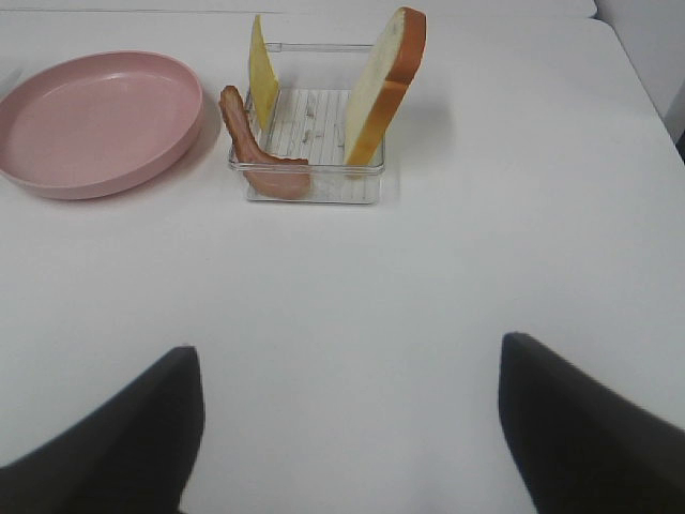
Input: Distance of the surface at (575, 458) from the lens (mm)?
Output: Roughly 88mm from the viewpoint.
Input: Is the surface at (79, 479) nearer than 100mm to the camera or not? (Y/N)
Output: Y.
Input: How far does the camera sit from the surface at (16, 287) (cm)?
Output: Roughly 42.8cm from the viewpoint.
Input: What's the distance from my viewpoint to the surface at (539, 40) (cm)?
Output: 63.6cm.
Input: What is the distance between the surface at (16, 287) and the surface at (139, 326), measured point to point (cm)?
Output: It's about 11.2cm.
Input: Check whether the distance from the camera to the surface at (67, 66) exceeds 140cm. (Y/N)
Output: N.
